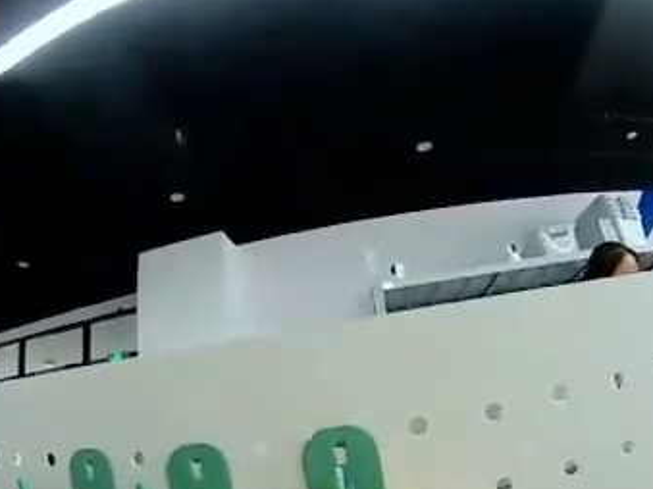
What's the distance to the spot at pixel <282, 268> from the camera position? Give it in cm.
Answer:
Approximately 295 centimetres.
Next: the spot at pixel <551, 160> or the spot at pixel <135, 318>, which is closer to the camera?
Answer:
Pretty sure it's the spot at pixel <551, 160>.
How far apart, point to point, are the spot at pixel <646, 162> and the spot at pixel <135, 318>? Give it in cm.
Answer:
The distance is about 480 centimetres.
